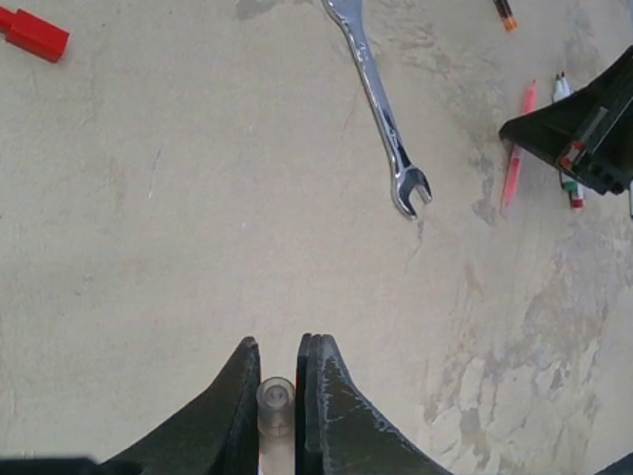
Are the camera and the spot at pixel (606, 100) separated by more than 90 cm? no
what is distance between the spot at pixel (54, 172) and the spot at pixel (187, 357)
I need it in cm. roughly 11.1 cm
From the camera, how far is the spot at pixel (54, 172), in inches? roughly 11.1 in
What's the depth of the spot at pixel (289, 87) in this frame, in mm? roughly 378 mm
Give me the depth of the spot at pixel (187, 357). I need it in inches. roughly 12.4 in
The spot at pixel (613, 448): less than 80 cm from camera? yes
